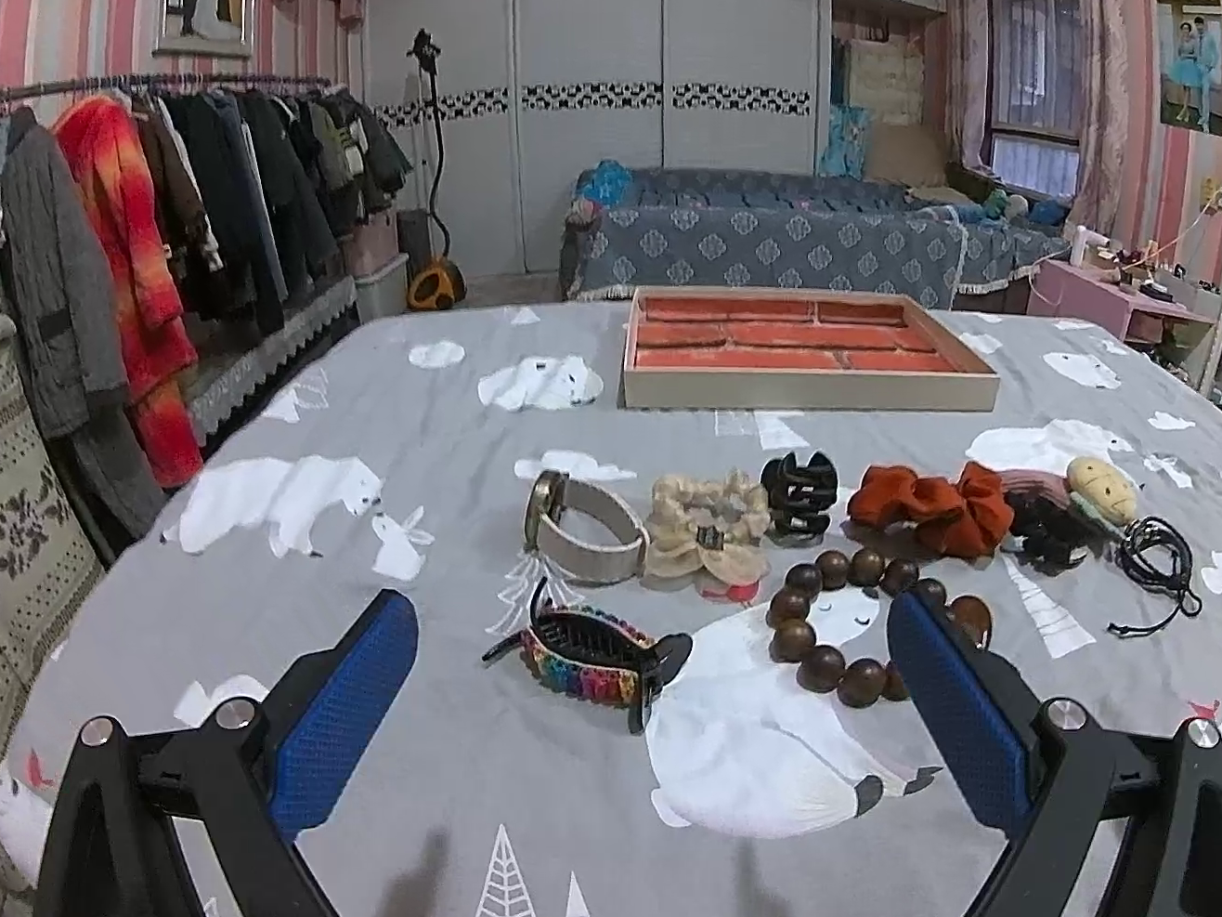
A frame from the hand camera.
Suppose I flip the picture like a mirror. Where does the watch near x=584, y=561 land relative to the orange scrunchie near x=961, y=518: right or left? Right.
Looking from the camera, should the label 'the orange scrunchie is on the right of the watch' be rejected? No.
